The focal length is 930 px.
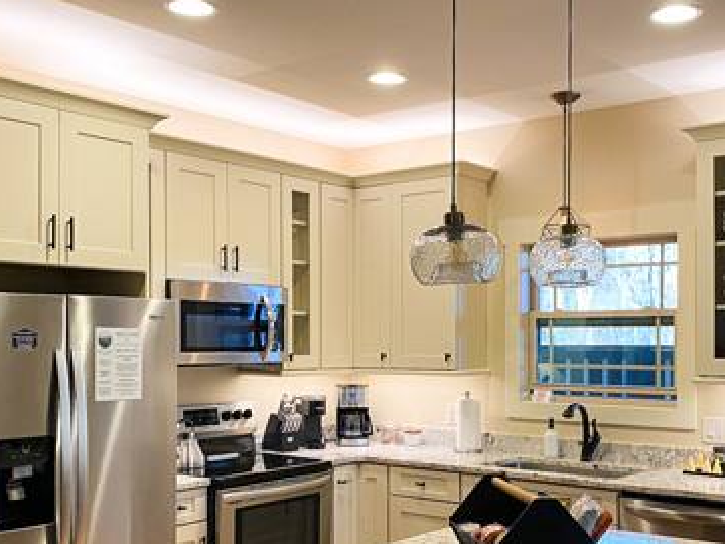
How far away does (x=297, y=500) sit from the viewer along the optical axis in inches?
173

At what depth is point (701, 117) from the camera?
14.4ft

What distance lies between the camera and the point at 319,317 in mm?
5084

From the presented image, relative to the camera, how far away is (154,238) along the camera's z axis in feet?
14.0

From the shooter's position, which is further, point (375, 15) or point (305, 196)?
point (305, 196)

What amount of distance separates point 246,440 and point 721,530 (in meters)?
2.43

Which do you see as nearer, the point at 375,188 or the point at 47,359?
the point at 47,359

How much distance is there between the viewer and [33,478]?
3.26 meters

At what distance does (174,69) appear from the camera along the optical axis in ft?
14.0

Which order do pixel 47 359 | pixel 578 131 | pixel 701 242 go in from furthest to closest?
pixel 578 131, pixel 701 242, pixel 47 359

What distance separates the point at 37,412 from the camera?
3280 millimetres

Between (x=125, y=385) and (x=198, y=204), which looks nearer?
(x=125, y=385)

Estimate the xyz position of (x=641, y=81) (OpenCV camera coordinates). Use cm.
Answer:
(126, -86, 424)

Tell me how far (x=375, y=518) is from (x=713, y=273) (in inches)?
81.1

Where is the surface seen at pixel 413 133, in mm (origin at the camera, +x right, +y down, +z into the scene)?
(299, -791, 5441)

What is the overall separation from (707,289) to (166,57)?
2.52m

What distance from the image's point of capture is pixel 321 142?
5681 millimetres

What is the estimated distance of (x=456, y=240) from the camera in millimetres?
2571

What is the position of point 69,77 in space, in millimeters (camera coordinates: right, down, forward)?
(-1321, -872, 4345)

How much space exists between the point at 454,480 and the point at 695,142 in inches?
74.9

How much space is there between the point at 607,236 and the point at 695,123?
676 mm

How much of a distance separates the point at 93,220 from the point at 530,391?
2434mm

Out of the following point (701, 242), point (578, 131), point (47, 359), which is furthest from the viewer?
point (578, 131)
